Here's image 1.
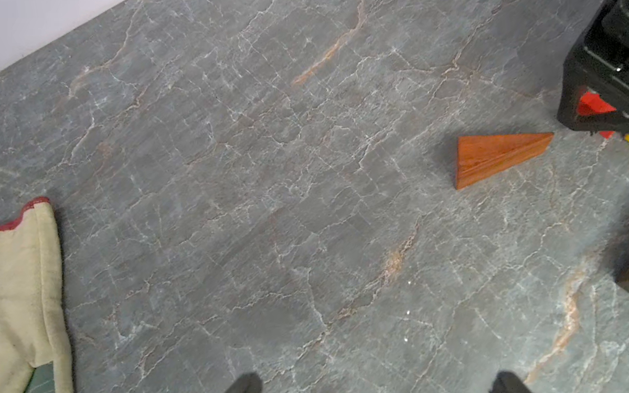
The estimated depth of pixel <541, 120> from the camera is 0.234 m.
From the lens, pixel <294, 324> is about 0.253 m away.
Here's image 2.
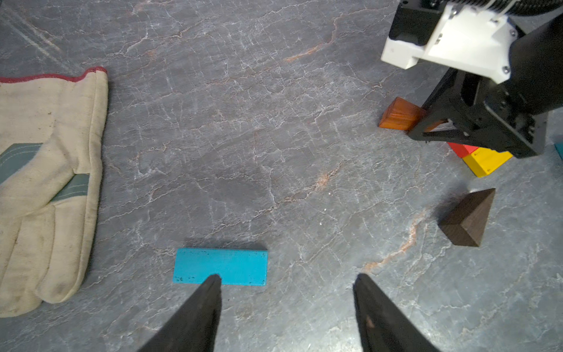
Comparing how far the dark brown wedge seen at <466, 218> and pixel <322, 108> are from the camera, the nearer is the dark brown wedge seen at <466, 218>.
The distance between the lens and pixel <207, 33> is 0.287 m.
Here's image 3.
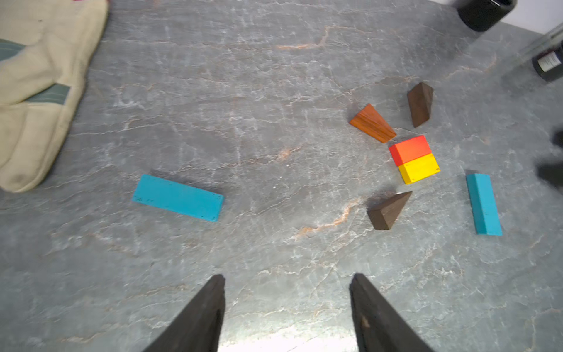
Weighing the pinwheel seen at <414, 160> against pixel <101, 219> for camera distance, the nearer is pixel <101, 219>.
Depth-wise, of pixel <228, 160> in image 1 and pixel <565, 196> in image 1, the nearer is pixel <565, 196> in image 1.
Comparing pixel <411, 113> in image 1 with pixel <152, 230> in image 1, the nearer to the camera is pixel <411, 113> in image 1.
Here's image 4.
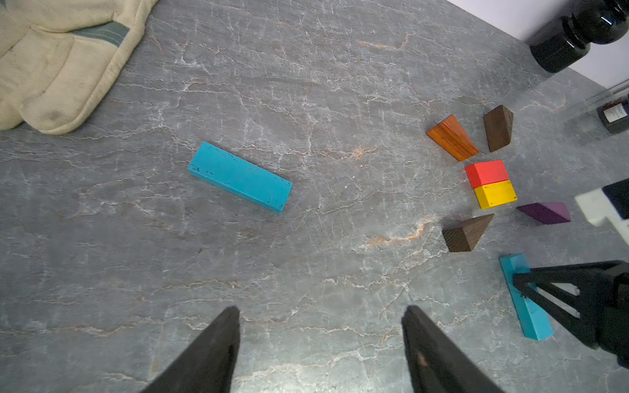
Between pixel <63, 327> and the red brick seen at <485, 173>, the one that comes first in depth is pixel <63, 327>.
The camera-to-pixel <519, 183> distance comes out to 0.348 m.
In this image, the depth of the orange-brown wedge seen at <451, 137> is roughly 0.297 m.
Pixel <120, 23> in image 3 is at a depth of 0.271 m.
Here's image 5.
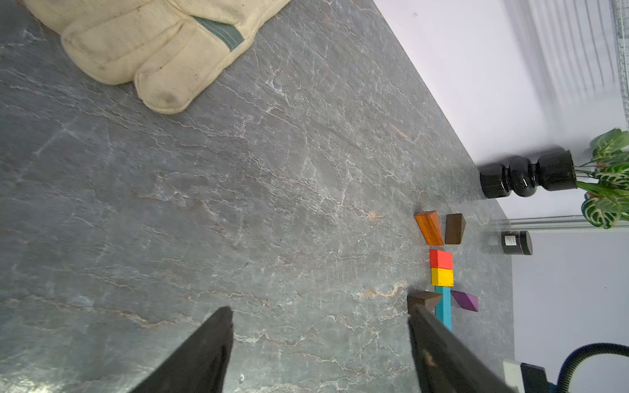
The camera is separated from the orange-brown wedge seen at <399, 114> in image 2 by 0.232 m.
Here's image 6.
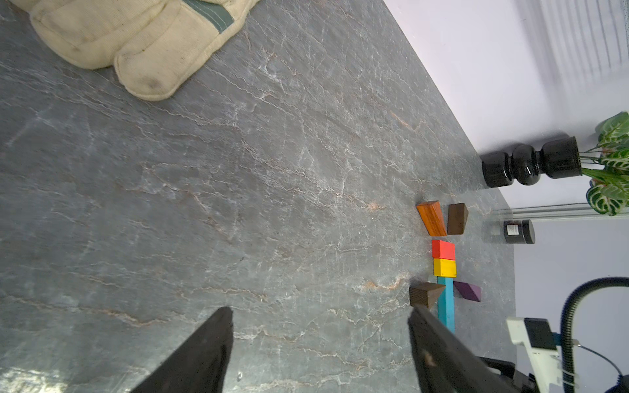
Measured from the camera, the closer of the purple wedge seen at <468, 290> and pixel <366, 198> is pixel <366, 198>.
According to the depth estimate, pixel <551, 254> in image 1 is 0.209 m from the camera.
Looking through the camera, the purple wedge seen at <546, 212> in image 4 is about 0.317 m away.
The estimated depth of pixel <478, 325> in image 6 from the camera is 0.485 m.
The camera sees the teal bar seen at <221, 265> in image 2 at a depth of 0.195 m.
